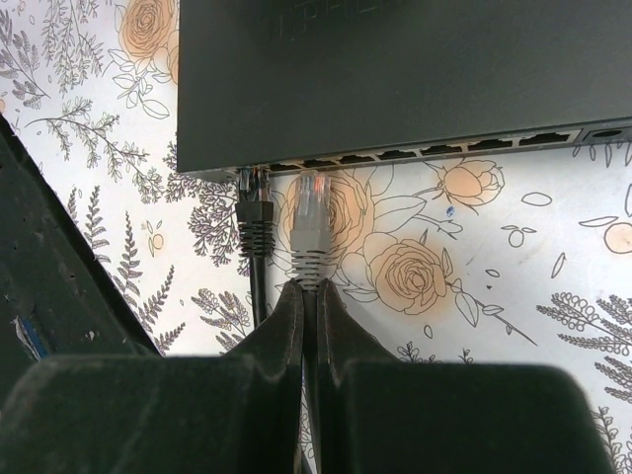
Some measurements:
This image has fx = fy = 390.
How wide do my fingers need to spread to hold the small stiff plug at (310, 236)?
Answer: 0.6 in
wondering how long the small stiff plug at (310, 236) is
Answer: 1.8 in
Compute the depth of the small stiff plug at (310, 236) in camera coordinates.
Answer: 5.5 in
